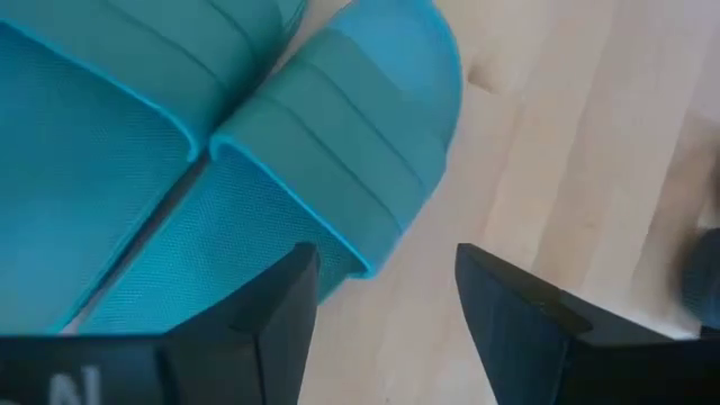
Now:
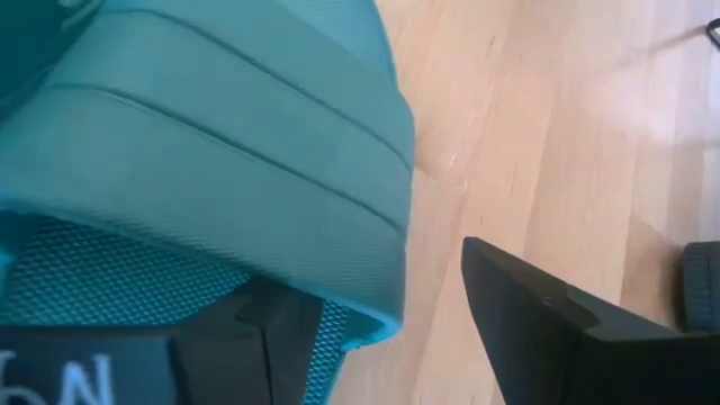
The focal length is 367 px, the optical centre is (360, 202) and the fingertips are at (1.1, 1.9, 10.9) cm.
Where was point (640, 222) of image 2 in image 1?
[697, 115]
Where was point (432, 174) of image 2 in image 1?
[495, 93]
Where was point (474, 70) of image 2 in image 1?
out of view
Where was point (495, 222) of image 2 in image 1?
[547, 125]
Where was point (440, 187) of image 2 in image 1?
[501, 100]
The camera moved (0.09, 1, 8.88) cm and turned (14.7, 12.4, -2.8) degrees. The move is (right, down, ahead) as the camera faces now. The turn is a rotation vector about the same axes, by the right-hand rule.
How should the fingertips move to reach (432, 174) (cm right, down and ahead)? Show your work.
In image 1: (495, 93)
Lens distortion: small, but the parallax is too slight for a reliable depth
Estimated depth ≈ 18.3 cm
Right of the camera = (x - centre x) × depth / focal length = (432 - 360) × 18.3 / 367 = 3.6 cm
Down from the camera = (y - centre y) × depth / focal length = (174 - 202) × 18.3 / 367 = -1.4 cm
From the fingertips = (right, down, depth) - fingertips = (3.6, -1.4, 18.3) - (1.1, 1.9, 10.9) = (2.5, -3.3, 7.4) cm
Between the fingers? no
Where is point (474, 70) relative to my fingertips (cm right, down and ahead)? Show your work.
In image 1: out of view, so can't triangulate
Estimated depth ≈ 20.7 cm
Right of the camera = (x - centre x) × depth / focal length = (474 - 360) × 20.7 / 367 = 6.4 cm
Down from the camera = (y - centre y) × depth / focal length = (70 - 202) × 20.7 / 367 = -7.4 cm
From the fingertips = (right, down, depth) - fingertips = (6.4, -7.4, 20.7) - (1.1, 1.9, 10.9) = (5.3, -9.3, 9.8) cm
Between the fingers? no
